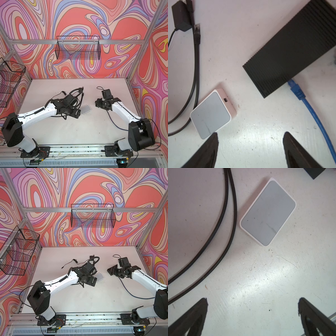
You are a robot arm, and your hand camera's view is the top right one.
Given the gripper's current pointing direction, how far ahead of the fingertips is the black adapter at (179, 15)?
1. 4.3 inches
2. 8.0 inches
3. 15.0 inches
2. 8.0 inches
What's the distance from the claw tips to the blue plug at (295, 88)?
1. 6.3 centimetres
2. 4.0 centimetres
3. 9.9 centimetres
3. 9.9 centimetres
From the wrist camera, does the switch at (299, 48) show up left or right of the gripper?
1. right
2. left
1. right
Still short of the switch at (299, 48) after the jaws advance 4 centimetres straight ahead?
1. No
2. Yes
2. Yes
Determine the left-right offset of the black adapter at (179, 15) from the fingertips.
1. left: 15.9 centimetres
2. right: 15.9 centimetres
1. left: 15.9 centimetres
